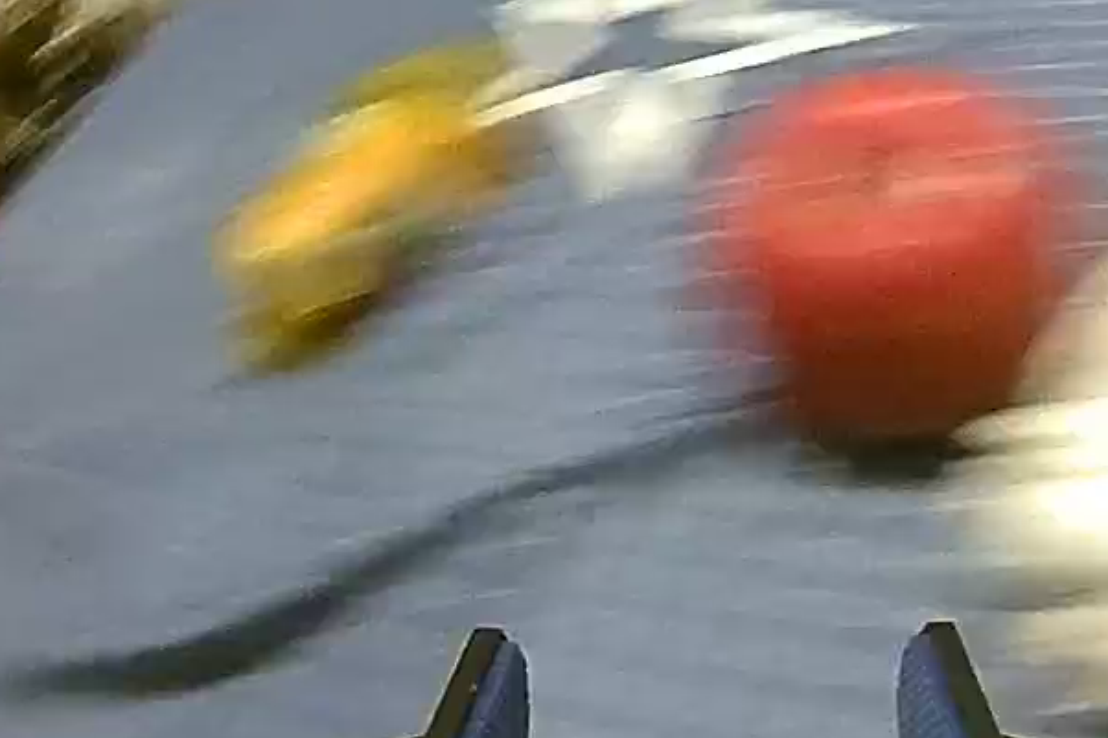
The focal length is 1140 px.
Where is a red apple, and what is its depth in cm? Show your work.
Position in the image: (891, 238)
Endpoints: (750, 325), (1062, 163)
Size in the image = sqrt((1062 - 750)**2 + (325 - 163)**2) = 352 px
True size ~ 7.5 cm
Depth = focal length * true size / size in the image = 1140 * 7.5 / 352 = 24.3 cm
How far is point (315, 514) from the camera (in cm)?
28.3
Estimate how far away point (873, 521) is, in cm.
24.0
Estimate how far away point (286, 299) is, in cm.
30.6
